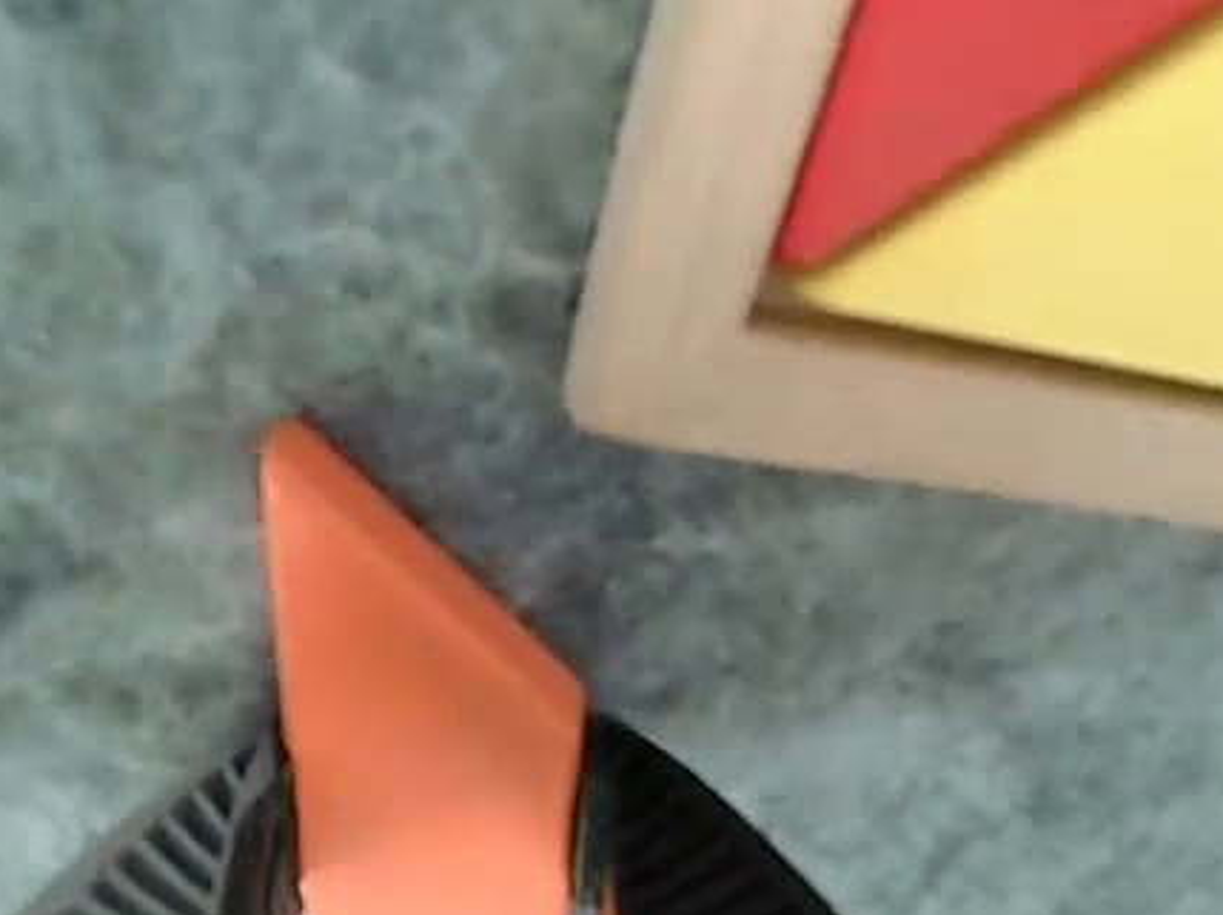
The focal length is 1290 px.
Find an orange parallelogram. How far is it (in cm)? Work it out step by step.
Location: (423, 733)
Endpoints: (296, 768), (583, 741)
Apparent span = sqrt((583 - 296)^2 + (768 - 741)^2) = 288 px
Real span ≈ 2.4 cm
Depth = focal length * real span / apparent span = 1290 * 2.4 / 288 = 10.8 cm
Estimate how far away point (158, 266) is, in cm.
8.6
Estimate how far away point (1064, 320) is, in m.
0.088
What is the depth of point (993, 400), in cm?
9.1
